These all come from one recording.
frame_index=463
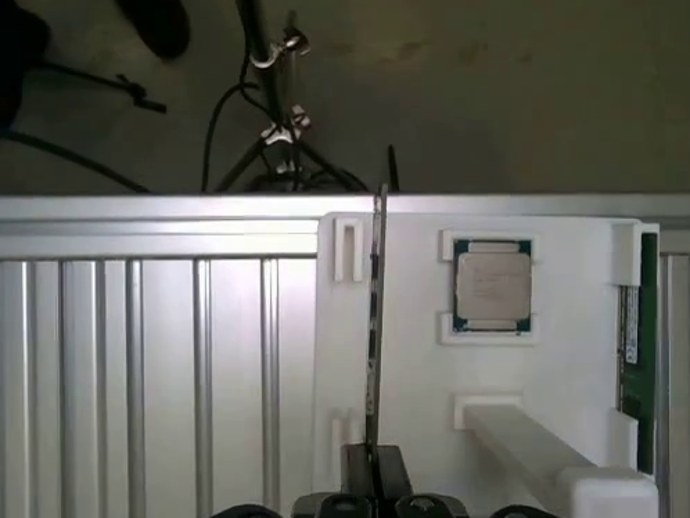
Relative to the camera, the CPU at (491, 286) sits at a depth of 12 in.
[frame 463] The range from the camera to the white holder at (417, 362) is 12 in.
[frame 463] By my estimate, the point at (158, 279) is 12 in from the camera.
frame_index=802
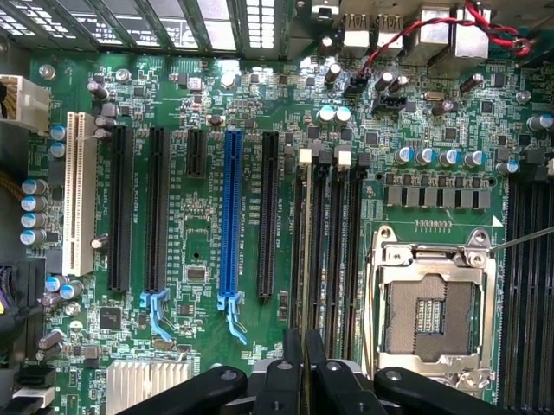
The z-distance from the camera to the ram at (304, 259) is 8 in.
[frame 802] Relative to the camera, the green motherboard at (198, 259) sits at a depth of 8 in.
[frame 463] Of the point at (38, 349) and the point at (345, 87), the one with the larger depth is the point at (345, 87).
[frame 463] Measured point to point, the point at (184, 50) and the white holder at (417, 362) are 42 in apart.
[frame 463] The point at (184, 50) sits 46 in from the camera.
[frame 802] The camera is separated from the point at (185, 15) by 6 in.
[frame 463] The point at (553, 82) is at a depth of 48 in.
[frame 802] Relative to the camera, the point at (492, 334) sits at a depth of 8 in.
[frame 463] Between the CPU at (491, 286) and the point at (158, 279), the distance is 8 in.
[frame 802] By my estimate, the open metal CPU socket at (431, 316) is 8 in from the camera.
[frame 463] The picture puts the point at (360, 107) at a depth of 47 in.
